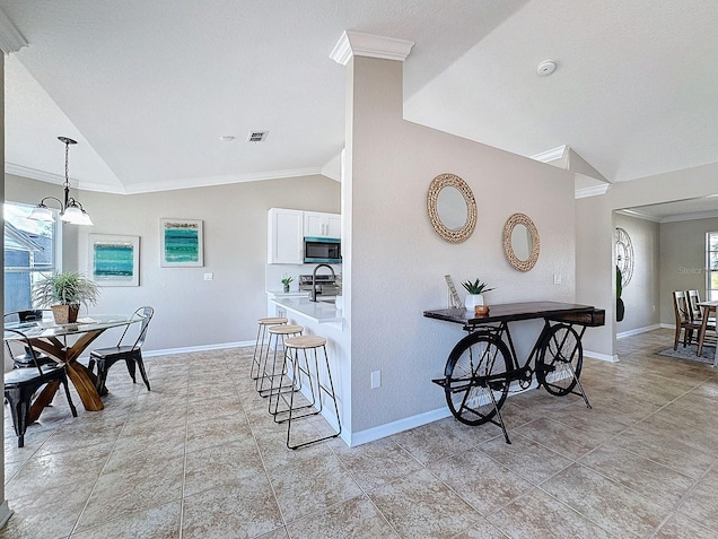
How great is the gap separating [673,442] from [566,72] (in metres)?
3.17

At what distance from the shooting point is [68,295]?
300 centimetres

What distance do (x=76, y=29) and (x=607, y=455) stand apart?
421 centimetres

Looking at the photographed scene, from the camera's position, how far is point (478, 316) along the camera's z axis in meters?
2.31

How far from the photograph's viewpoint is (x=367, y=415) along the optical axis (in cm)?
230

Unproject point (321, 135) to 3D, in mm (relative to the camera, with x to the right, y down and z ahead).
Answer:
(-461, -1640, 3774)

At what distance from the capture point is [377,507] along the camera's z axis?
5.38ft

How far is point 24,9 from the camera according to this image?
5.22 ft

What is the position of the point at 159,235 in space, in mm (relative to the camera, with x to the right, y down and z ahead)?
(-2959, -505, 4602)

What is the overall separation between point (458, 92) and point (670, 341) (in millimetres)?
6058

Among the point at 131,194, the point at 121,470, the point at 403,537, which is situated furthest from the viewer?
the point at 131,194

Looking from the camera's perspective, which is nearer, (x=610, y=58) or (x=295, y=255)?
(x=610, y=58)

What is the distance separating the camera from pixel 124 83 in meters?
2.22

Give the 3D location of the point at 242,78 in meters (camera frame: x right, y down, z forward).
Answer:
(-0.89, -1.45, 2.35)

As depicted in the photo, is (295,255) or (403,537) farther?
(295,255)

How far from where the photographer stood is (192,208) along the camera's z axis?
4789 mm

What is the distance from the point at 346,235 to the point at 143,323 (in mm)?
2539

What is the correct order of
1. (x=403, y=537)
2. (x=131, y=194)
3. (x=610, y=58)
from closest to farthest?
(x=403, y=537) → (x=610, y=58) → (x=131, y=194)

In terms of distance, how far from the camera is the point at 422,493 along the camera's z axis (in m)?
1.74

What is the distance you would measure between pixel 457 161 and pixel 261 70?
175 centimetres

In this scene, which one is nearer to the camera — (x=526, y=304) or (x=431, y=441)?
(x=431, y=441)

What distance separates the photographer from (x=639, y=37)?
8.14ft

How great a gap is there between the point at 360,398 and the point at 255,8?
256 cm
